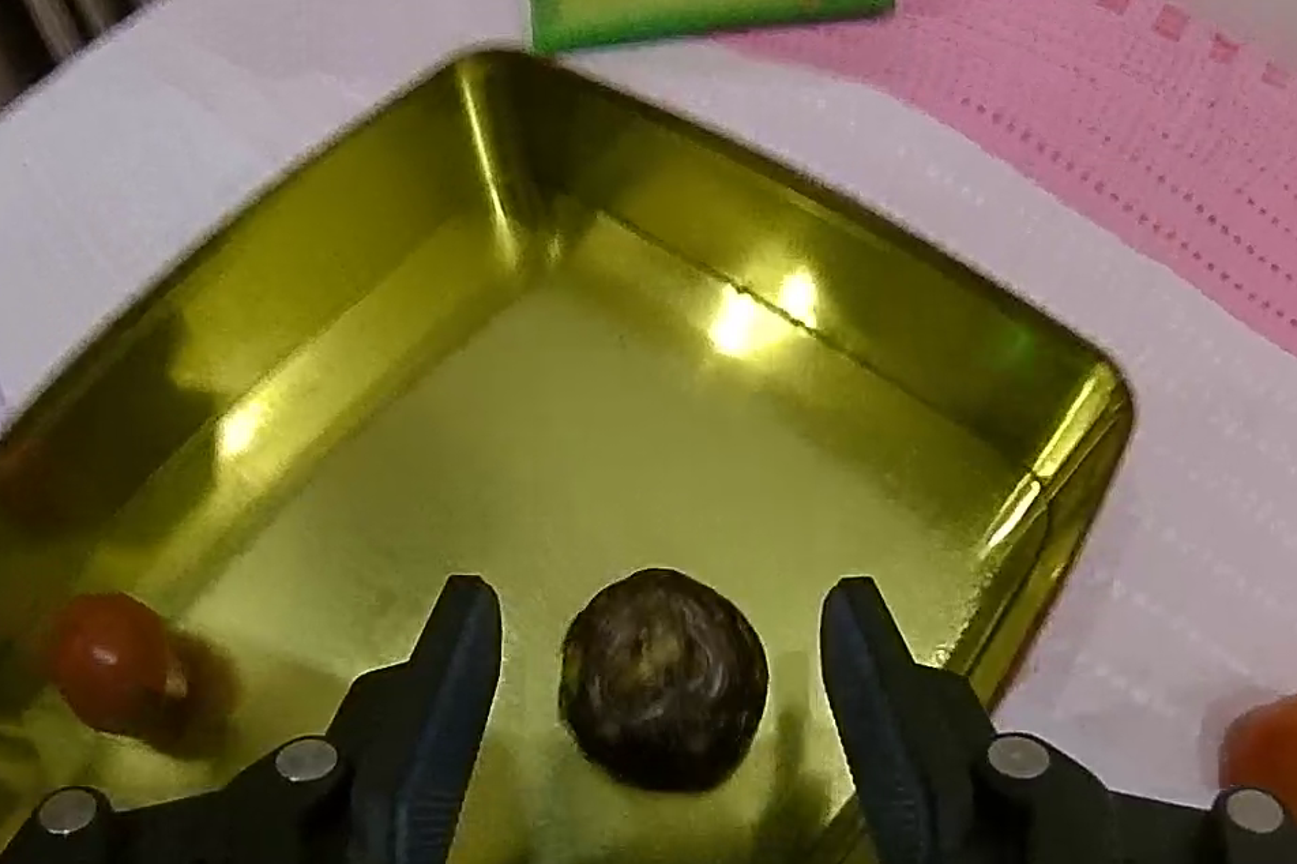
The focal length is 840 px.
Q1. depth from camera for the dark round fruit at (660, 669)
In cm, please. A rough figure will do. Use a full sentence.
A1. The distance from the camera to the dark round fruit at (660, 669) is 13 centimetres.

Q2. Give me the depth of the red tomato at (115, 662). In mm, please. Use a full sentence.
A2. The red tomato at (115, 662) appears at a camera distance of 139 millimetres.

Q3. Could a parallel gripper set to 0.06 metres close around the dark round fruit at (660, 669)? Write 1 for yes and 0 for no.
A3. 1

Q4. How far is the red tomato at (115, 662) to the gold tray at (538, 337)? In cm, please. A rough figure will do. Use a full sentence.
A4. Taking depth into account, the red tomato at (115, 662) and the gold tray at (538, 337) are 12 centimetres apart.

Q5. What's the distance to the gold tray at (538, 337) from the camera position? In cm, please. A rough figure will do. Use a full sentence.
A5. The gold tray at (538, 337) appears at a camera distance of 20 centimetres.

